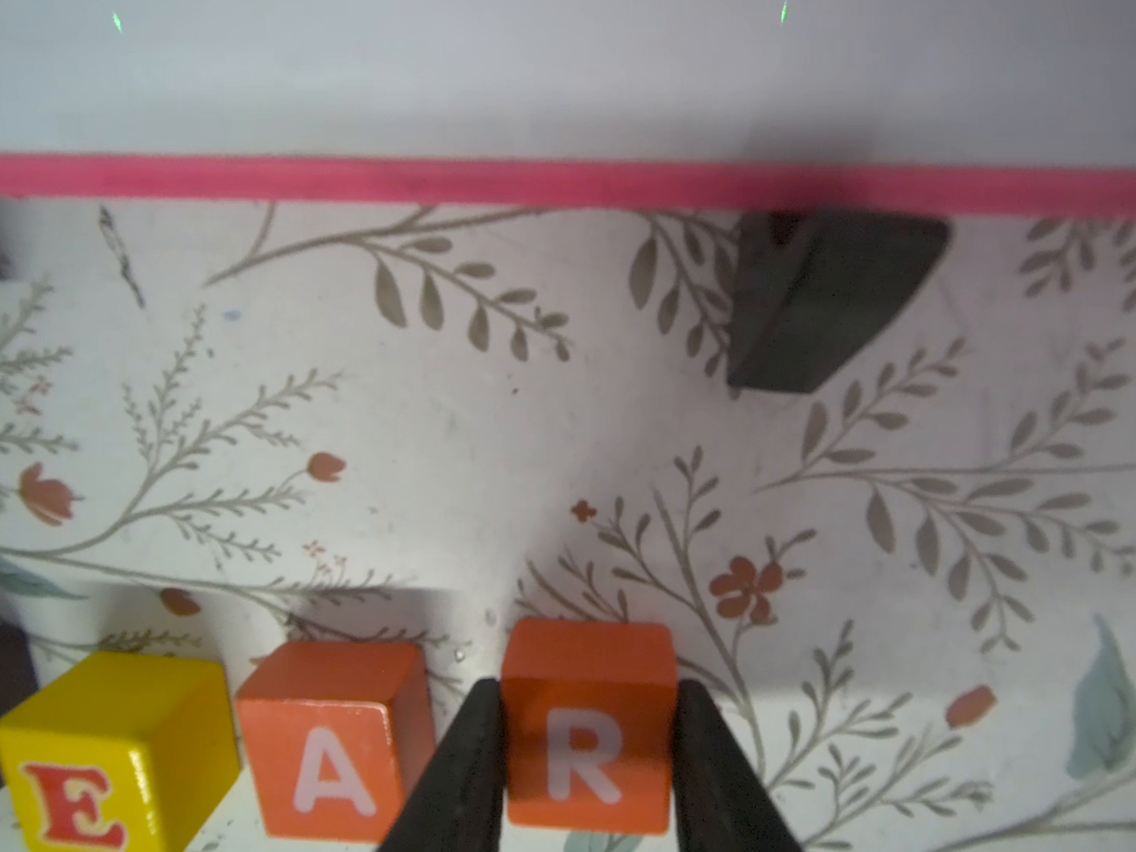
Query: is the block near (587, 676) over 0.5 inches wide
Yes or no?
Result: Yes.
